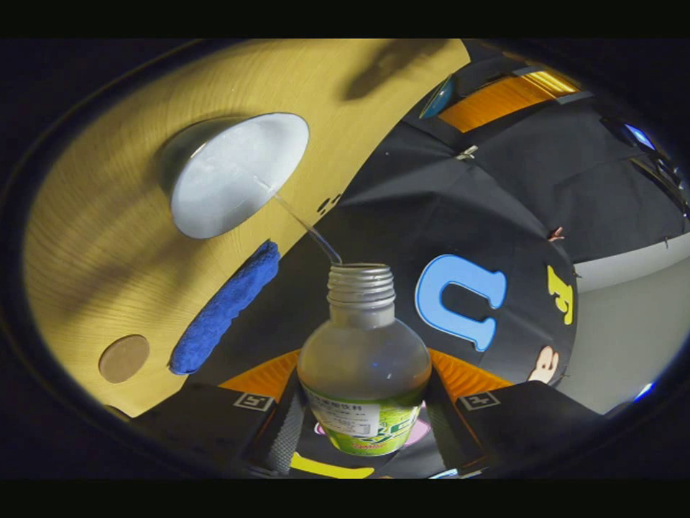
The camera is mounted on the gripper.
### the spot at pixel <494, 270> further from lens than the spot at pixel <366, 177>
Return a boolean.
False

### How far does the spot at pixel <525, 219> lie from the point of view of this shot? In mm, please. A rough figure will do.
507 millimetres

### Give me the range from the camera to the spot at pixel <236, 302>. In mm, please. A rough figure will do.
340 millimetres

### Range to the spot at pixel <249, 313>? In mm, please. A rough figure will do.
522 millimetres

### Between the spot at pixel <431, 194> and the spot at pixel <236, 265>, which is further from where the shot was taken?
The spot at pixel <431, 194>

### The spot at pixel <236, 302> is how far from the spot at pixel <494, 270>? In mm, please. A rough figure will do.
630 millimetres

